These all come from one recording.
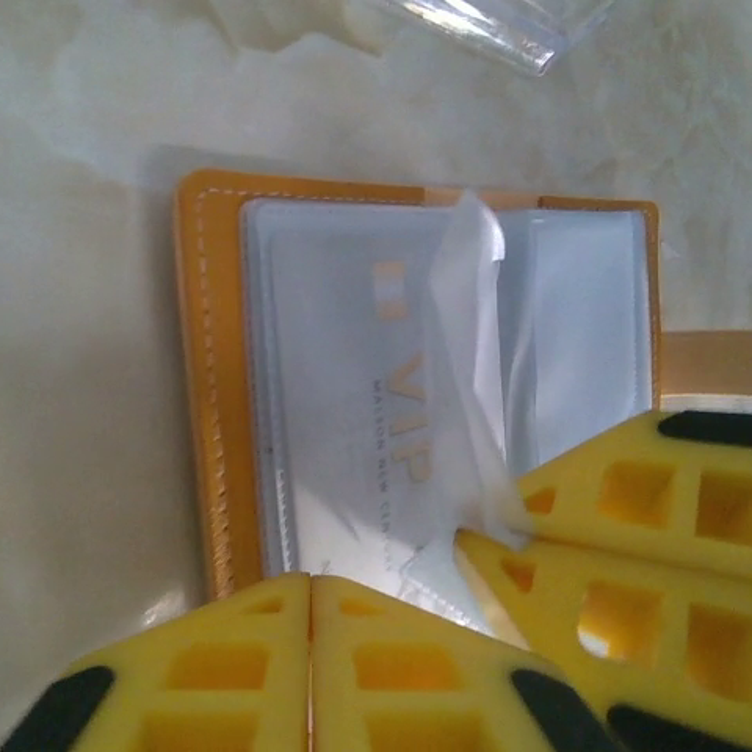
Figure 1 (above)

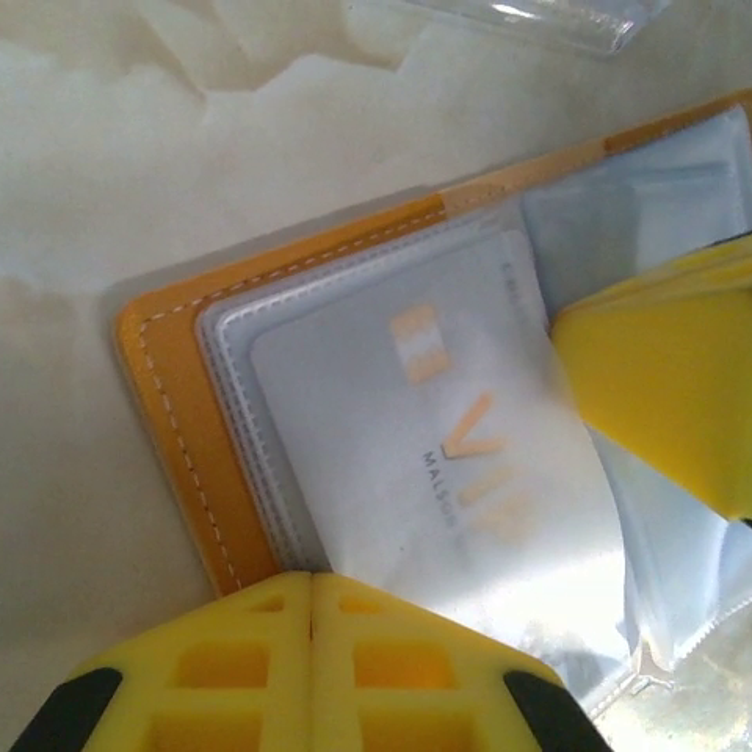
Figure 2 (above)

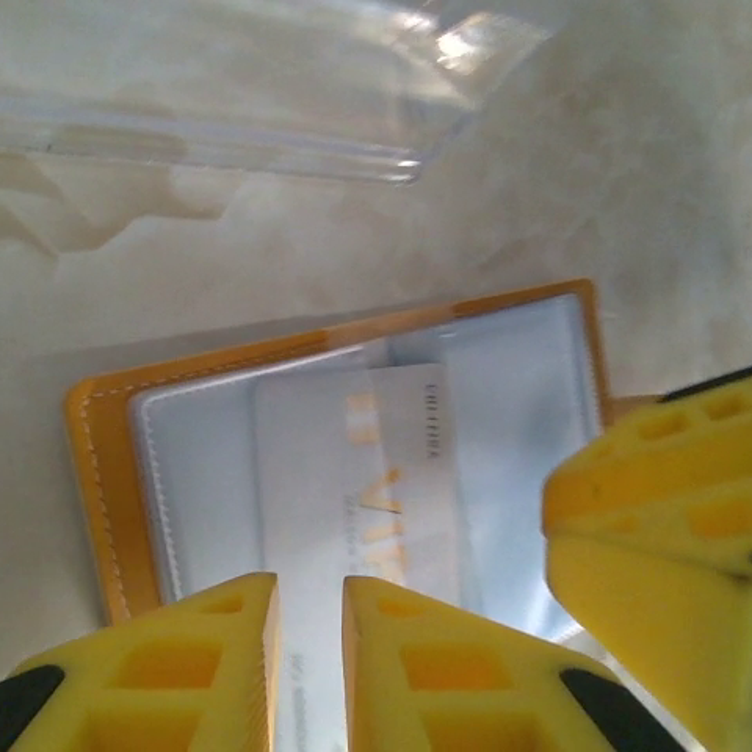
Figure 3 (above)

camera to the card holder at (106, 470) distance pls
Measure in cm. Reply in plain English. About 11 centimetres.
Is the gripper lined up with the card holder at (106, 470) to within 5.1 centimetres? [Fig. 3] yes
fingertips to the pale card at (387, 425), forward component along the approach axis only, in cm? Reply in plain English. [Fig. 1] About 4 centimetres along the axis.
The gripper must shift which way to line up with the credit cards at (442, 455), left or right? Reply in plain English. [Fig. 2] Right, as far as I can tell.
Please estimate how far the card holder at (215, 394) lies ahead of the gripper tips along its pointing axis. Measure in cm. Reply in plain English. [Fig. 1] 2 centimetres in the pointing direction.
